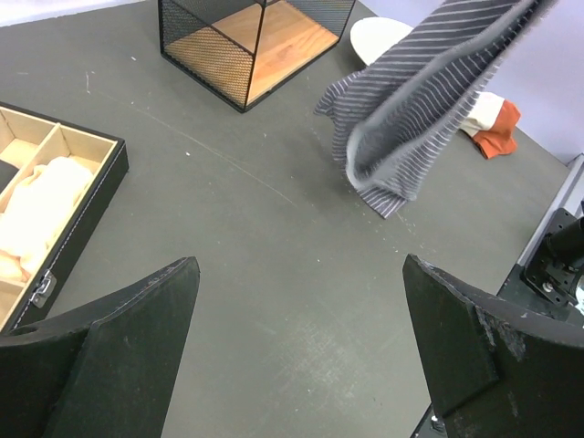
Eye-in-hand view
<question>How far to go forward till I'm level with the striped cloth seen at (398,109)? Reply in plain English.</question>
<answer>Roughly 22 cm.</answer>
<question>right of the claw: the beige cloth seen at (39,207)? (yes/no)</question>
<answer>No.</answer>
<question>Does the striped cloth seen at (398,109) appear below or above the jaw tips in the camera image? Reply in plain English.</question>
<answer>In the camera image, the striped cloth seen at (398,109) is above the jaw tips.</answer>
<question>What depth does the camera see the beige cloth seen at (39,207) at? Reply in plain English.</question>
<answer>Estimated at 31 cm.</answer>
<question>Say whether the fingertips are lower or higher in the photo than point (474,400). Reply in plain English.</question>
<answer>In the photo, the fingertips appear higher than point (474,400).</answer>
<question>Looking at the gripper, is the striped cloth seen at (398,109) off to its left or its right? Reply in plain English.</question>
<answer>Confirmed: right.</answer>
